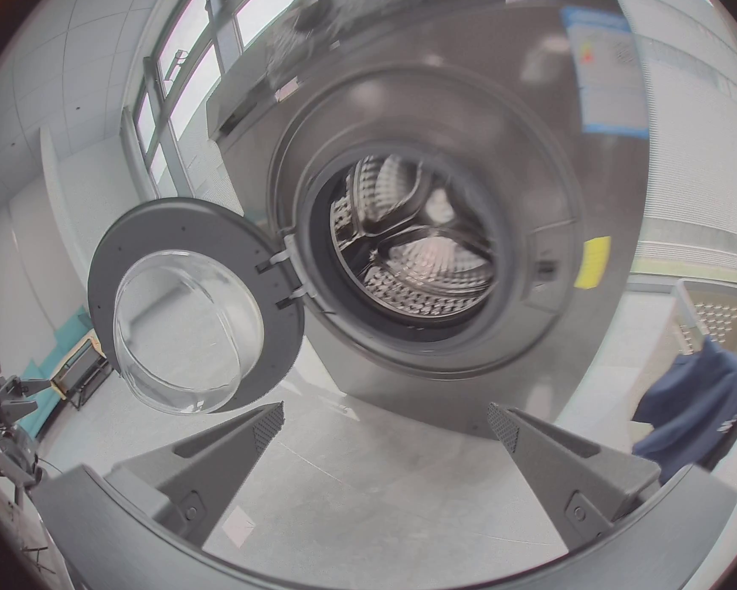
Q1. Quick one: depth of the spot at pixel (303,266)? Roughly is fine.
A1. 15in

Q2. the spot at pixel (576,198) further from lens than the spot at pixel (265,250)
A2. No

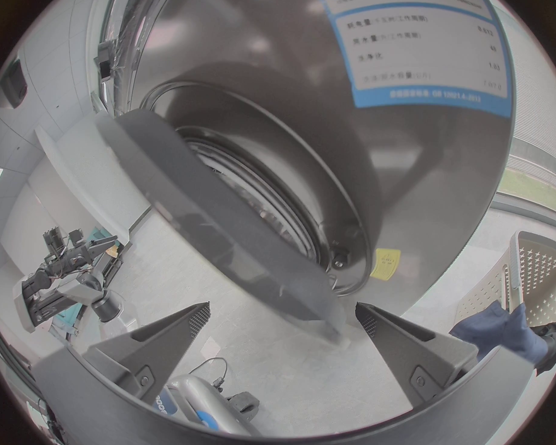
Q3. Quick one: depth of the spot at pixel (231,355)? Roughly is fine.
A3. 20in

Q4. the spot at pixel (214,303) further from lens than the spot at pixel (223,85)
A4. Yes

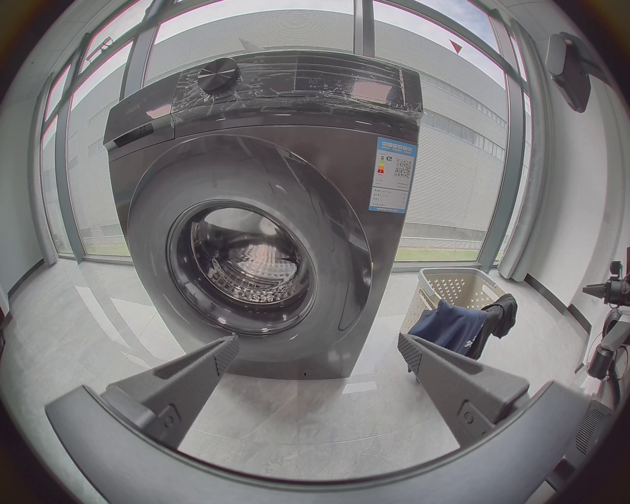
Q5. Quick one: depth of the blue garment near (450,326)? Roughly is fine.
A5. 15in

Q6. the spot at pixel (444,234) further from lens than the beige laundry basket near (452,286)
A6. Yes

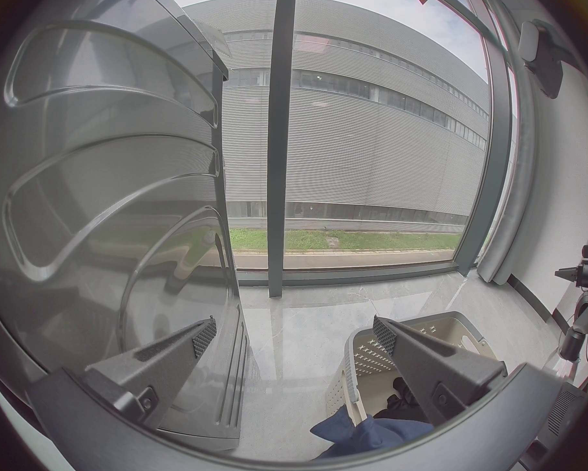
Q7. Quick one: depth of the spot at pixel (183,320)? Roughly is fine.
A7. 6in

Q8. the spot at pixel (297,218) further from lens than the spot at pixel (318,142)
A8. Yes

